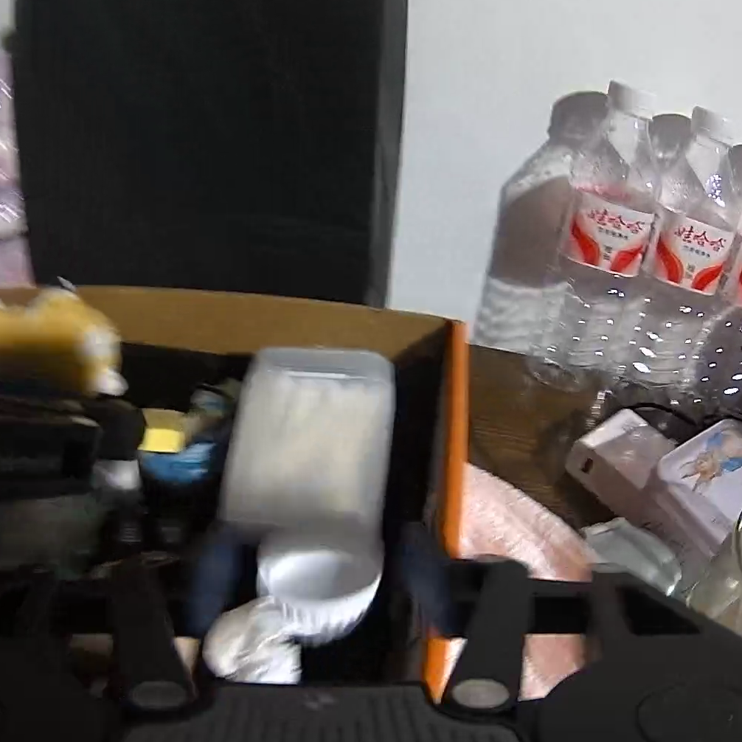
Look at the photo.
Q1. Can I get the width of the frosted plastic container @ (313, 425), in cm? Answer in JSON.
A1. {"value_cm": 6.6}

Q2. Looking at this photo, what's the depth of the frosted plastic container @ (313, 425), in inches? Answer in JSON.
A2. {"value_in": 8.8}

